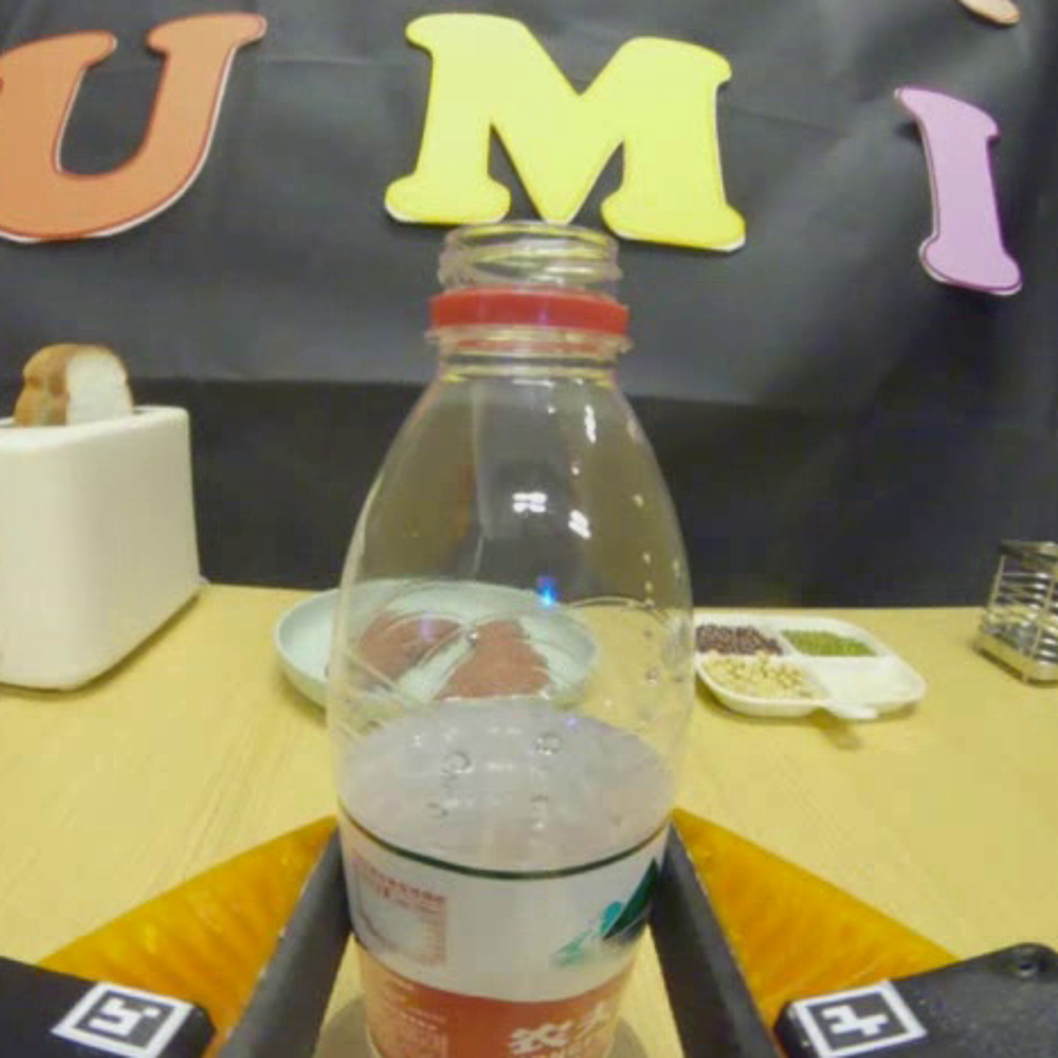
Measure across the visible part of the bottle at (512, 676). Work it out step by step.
Actual size ≈ 5.7 cm
Edges: (329, 676), (692, 676)
Size in the image = 692 - 329 = 363 px
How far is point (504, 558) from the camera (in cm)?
10.1
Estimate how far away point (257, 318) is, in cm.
59.2
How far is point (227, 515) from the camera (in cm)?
62.8
